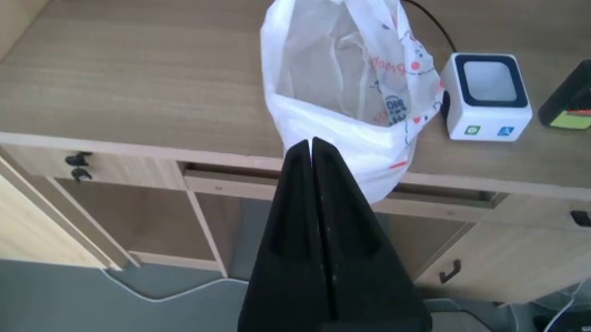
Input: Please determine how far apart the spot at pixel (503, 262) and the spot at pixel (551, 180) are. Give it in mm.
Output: around 327mm
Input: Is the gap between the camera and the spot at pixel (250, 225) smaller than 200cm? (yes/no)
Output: yes
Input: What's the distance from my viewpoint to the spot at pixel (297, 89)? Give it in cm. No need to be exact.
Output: around 57cm
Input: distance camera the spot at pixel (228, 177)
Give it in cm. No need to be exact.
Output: around 60cm
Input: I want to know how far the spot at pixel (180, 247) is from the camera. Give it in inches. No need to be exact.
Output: around 41in
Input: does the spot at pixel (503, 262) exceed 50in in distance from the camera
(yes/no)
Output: no
